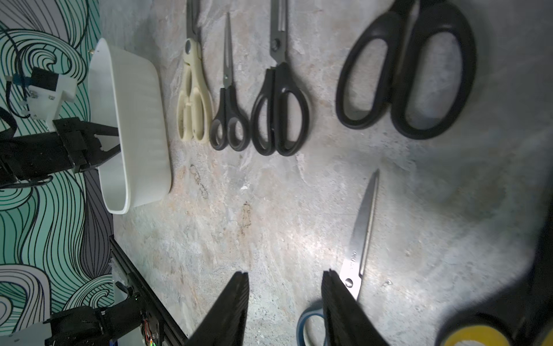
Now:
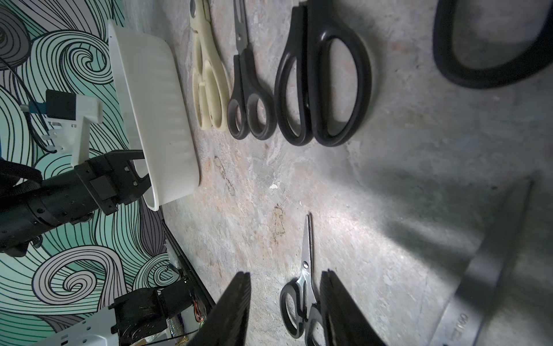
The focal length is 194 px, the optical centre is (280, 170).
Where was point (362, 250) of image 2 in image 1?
[304, 226]
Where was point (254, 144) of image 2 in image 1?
[230, 154]
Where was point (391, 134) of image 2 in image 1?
[320, 150]
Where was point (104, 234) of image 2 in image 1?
[33, 252]
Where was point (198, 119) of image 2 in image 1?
[180, 132]
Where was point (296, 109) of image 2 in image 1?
[265, 131]
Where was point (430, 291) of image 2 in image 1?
[341, 245]
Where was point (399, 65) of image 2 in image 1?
[323, 112]
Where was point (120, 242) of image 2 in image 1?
[53, 261]
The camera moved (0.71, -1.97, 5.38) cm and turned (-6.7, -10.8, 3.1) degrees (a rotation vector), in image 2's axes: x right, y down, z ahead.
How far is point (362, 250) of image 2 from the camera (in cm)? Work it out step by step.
Match in image 1: (304, 226)
Lens distortion: small, but non-square pixels can throw off triangulation
Estimated depth ~ 11.5 cm
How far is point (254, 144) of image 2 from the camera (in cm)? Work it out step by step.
Match in image 1: (230, 154)
Lens distortion: small
Without the rotation = (230, 154) rotated by (6.7, 10.8, -3.1) degrees = (266, 133)
Disparity in x = 266 - 254 = 12 px
Pixels from centre = 266 - 280 = -14 px
Depth = (focal length * move right - pixels from centre * move ahead) / disparity = (194 * 0.71 - (-14) * 5.38) / 12 = (137.74 - (-75.32)) / 12 = 213.06 / 12 = 17.8 cm
